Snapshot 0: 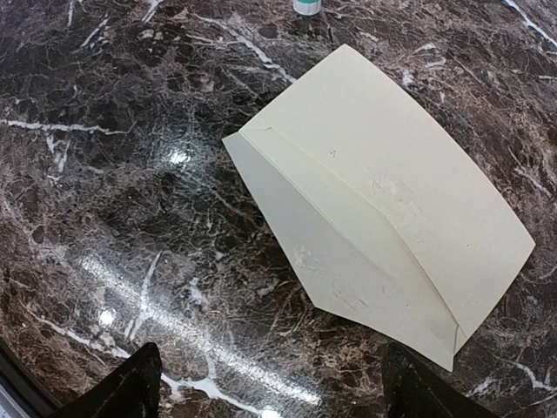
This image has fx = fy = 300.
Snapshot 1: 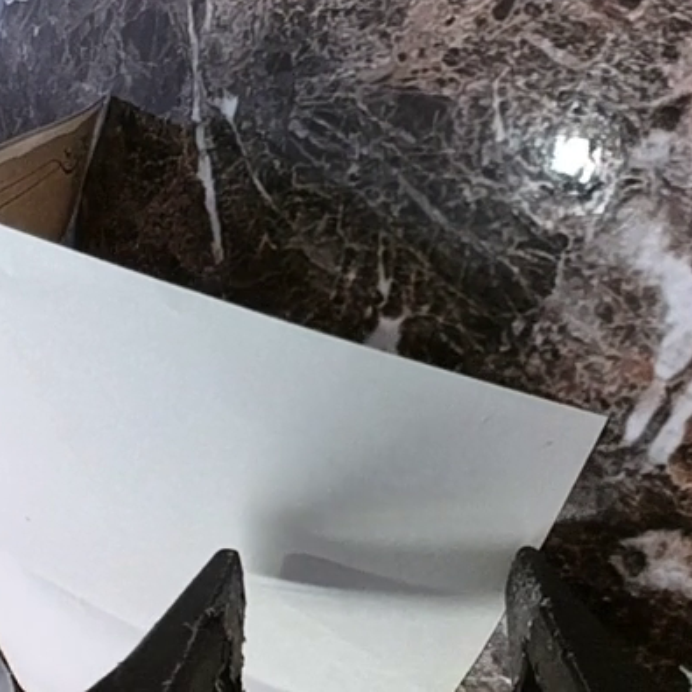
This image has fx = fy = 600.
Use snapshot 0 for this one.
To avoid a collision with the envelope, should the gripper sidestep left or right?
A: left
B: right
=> A
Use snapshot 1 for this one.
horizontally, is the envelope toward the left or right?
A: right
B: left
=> B
